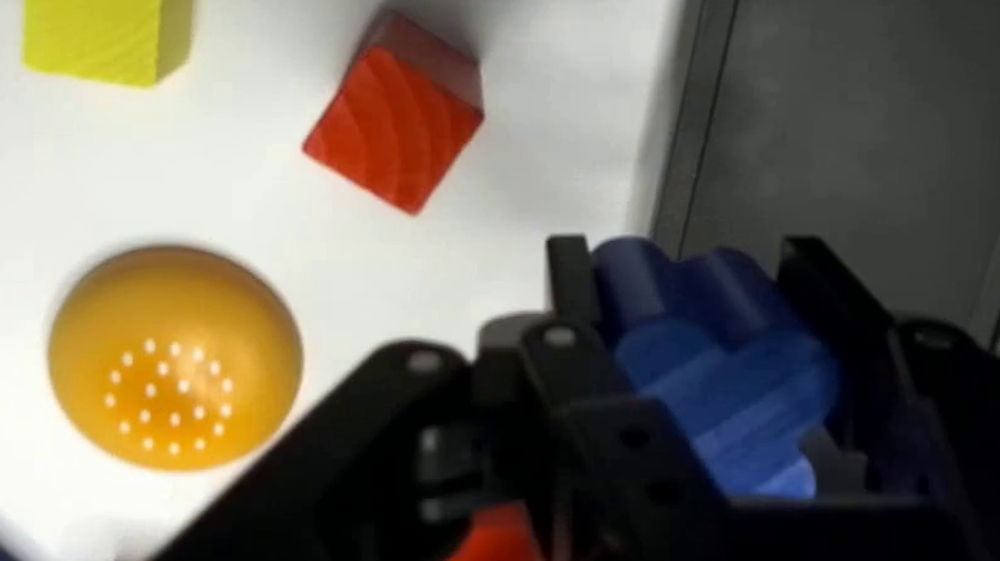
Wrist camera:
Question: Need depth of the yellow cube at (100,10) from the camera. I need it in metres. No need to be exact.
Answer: 0.21 m.

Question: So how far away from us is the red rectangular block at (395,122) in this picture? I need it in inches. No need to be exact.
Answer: 7 in.

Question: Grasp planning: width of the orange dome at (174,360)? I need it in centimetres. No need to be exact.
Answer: 7 cm.

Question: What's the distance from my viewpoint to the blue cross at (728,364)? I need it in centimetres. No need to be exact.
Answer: 14 cm.

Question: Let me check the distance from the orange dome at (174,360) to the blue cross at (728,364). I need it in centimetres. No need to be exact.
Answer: 17 cm.

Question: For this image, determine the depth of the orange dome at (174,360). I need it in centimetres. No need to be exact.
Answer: 25 cm.

